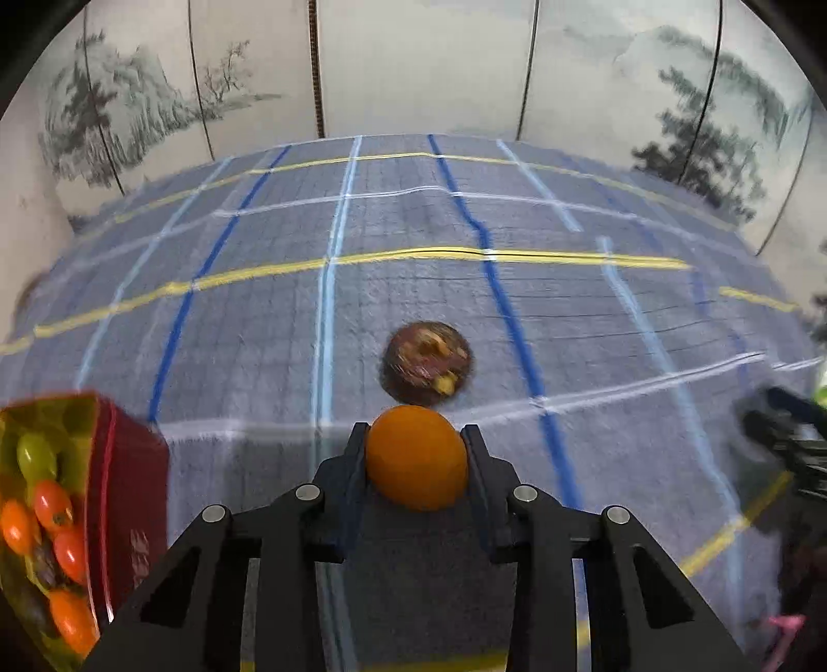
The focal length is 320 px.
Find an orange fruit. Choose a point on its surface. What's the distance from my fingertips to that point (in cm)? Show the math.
Where the fingertips would meet: pixel (414, 432), depth ≈ 13.1 cm
Orange fruit: pixel (414, 453), depth ≈ 9.4 cm
Forward = object depth − fingertip depth = 9.4 − 13.1 = -3.7 cm
Right of the fingertips ≈ 0.0 cm
Down from the fingertips ≈ -0.3 cm
Total distance = √(forward² + right² + down²) = √((-3.7)² + 0.0² + (-0.3)²) = 3.7 cm
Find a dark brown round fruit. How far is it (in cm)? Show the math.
Pixel: (426, 362)
Edges: (383, 356), (470, 370)
Apparent size = √((470 − 383)² + (370 − 356)²) = 88 px
Physical size ≈ 3.8 cm
Distance from the camera = focal length × physical size ÷ apparent size = 320 × 3.8 ÷ 88 = 13.8 cm
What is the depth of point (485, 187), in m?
0.279
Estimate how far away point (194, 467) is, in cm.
11.5
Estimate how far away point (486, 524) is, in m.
0.069
